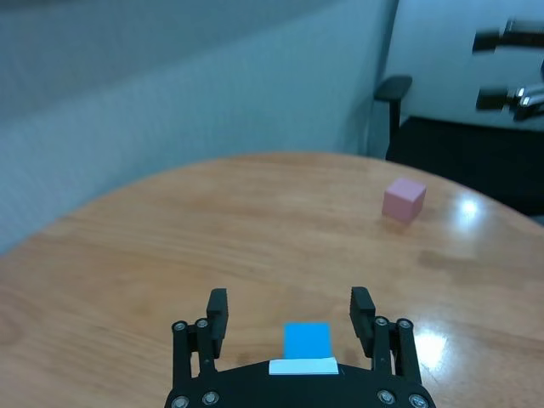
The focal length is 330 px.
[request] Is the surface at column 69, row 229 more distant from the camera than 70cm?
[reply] No.
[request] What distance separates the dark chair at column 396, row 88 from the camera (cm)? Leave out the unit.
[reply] 106.6
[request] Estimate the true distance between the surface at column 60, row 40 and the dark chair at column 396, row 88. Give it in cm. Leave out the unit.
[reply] 97.7
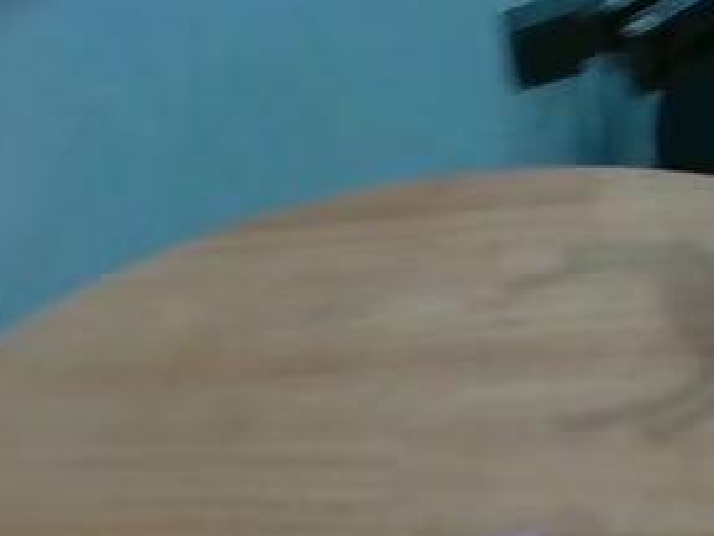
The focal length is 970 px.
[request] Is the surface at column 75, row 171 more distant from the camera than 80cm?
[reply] No.
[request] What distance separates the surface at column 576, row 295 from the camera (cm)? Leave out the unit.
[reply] 41.5
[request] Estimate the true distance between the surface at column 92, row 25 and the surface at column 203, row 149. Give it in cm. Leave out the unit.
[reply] 11.9
